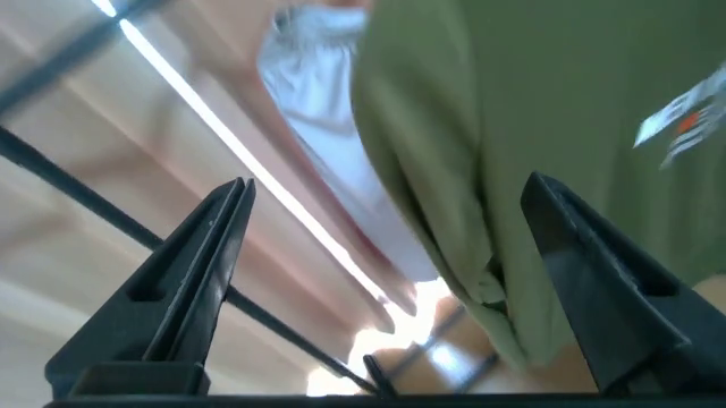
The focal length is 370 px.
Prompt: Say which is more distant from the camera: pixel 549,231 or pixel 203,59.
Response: pixel 203,59

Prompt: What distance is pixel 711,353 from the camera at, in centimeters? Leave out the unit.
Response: 8.5

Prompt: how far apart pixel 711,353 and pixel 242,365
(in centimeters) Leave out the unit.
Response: 102.5

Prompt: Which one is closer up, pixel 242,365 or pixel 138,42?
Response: pixel 138,42

